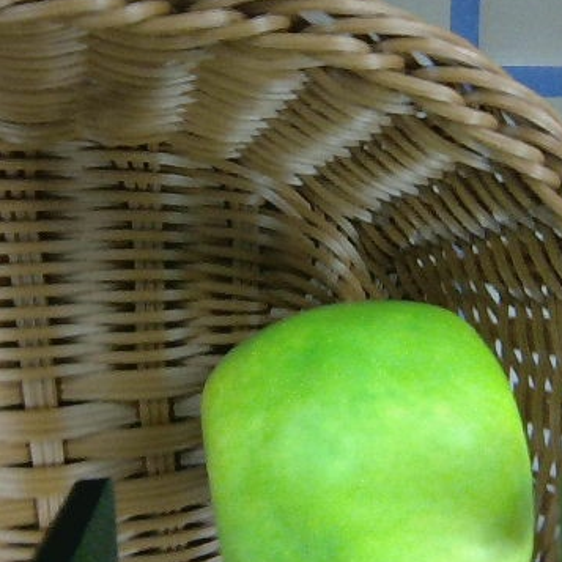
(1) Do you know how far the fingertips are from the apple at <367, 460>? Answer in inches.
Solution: Close to 0.8 in.
